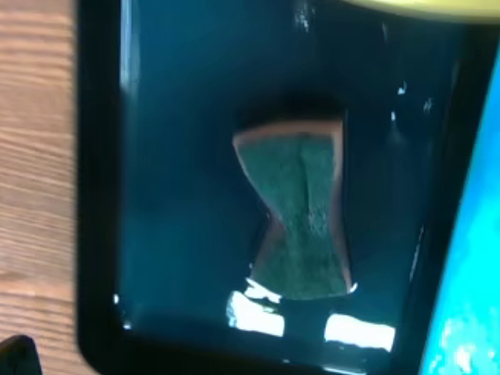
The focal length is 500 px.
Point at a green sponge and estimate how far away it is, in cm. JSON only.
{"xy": [297, 210], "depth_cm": 25.2}
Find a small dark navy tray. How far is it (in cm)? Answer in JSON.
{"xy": [159, 218], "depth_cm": 28.6}
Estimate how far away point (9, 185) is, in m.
0.30
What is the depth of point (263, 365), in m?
0.30
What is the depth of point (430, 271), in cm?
26.2
